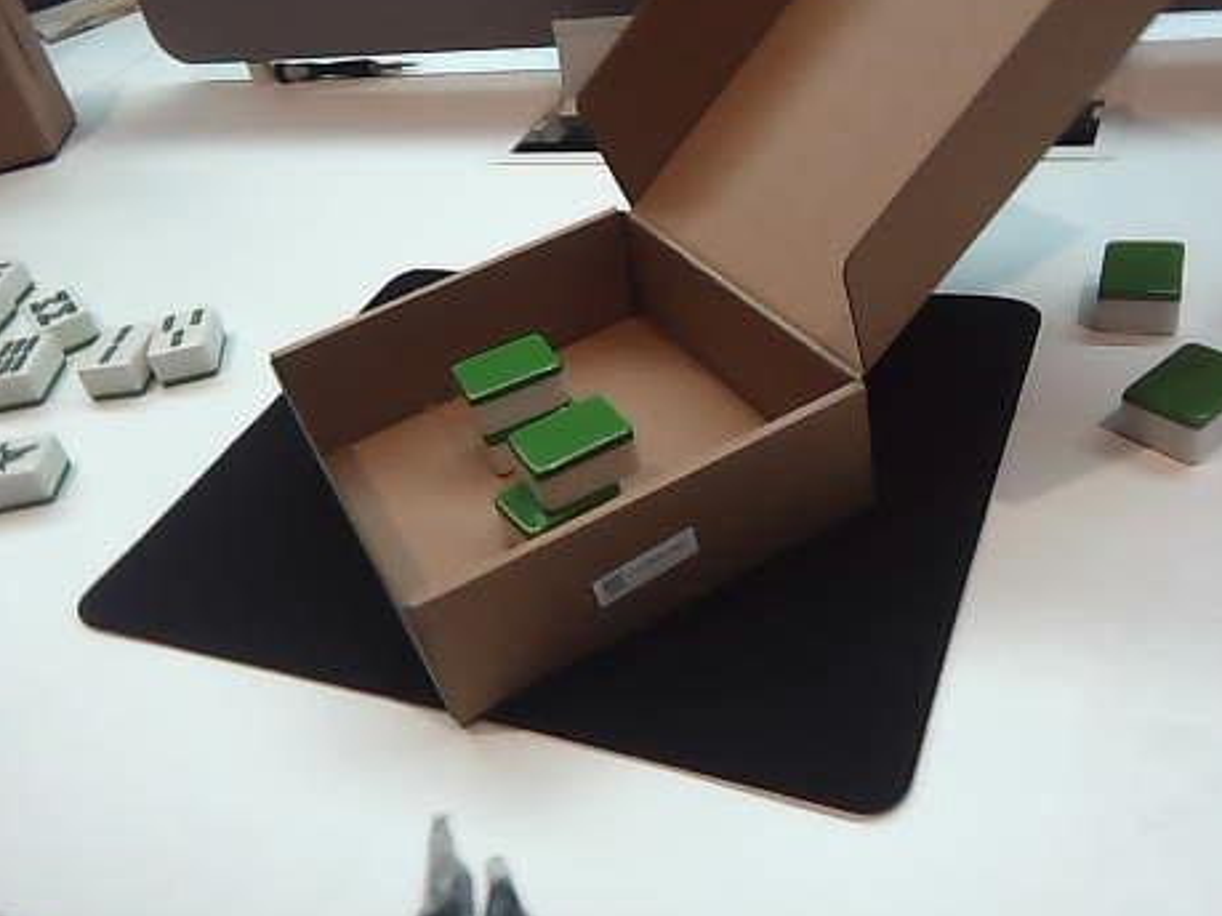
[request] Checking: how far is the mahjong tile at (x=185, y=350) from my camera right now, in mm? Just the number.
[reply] 666
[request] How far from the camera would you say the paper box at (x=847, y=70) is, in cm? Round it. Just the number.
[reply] 53
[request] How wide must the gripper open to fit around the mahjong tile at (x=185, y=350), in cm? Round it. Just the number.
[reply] 4
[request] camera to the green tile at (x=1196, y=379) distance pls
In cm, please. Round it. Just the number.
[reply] 47
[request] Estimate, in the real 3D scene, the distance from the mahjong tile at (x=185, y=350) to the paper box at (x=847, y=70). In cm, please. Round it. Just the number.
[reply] 38
